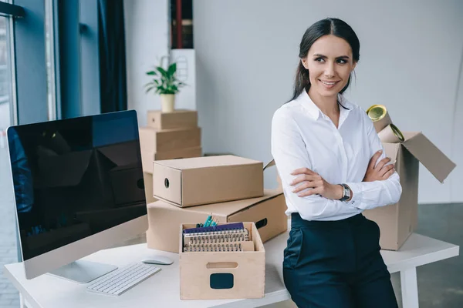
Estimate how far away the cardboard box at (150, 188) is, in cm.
429.3
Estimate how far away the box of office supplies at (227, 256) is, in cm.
152.9
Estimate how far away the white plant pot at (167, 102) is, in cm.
459.4
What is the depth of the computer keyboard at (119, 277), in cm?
165.9
